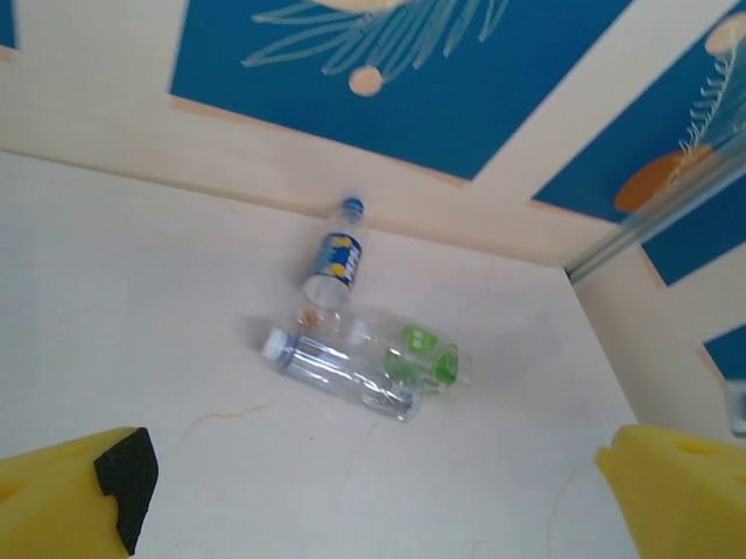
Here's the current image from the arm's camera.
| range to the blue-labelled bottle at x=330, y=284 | 52cm |
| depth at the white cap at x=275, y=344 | 47cm |
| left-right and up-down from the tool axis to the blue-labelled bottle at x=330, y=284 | 5cm to the left; 16cm down |
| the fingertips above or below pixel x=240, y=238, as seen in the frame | Below |
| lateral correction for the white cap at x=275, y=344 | Left |
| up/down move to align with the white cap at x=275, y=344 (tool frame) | 19cm down |
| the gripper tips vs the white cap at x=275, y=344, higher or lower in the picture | Lower |
